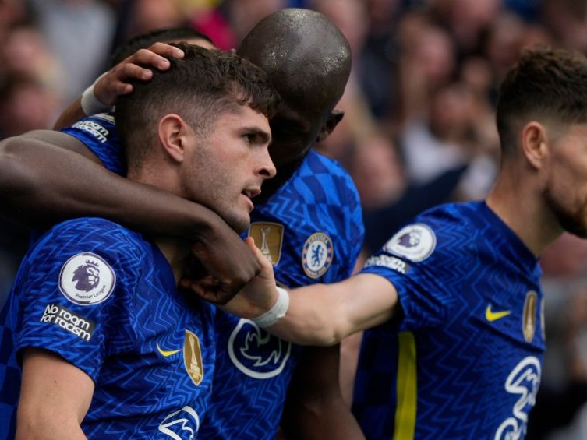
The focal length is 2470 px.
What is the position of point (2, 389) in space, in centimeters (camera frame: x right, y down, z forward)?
(-78, 46, 667)

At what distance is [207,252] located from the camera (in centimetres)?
697

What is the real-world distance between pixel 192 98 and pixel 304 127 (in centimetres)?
74

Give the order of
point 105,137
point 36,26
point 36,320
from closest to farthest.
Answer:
point 36,320 → point 105,137 → point 36,26

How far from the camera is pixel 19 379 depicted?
6600 millimetres

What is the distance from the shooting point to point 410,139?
2004 cm

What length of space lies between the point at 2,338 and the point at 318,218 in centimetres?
181

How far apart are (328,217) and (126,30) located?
31.0 feet

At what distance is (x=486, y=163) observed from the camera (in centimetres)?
1844

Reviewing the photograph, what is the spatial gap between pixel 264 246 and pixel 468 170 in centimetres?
933

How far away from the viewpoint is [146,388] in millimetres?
6613

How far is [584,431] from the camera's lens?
1478 cm

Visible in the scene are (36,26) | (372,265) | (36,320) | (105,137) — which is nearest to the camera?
(36,320)

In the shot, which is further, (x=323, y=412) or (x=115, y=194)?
(x=323, y=412)

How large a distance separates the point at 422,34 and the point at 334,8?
6.53ft

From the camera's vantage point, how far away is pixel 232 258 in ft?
22.9

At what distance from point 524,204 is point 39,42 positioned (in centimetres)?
862

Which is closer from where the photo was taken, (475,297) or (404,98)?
(475,297)

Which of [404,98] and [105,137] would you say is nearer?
[105,137]

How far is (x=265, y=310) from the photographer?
7583 millimetres

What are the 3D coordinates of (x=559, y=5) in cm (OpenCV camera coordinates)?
(255, -206, 2371)

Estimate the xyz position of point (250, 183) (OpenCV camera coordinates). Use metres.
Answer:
(-0.12, -0.10, 7.06)

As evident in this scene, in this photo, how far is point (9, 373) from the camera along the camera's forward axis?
21.8 ft
